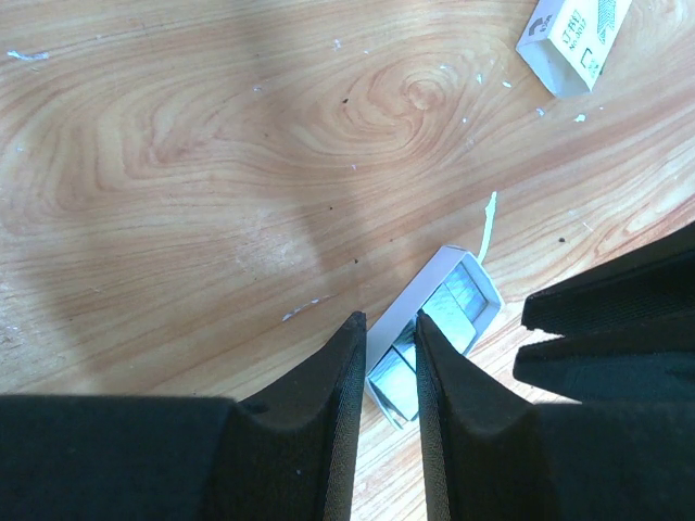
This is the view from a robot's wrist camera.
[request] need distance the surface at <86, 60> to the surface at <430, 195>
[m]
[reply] 0.103 m
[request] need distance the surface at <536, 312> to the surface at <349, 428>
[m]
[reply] 0.058 m
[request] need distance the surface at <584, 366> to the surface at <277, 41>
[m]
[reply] 0.112 m
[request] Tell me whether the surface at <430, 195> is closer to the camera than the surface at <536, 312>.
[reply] no
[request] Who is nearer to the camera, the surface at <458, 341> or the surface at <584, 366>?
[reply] the surface at <584, 366>
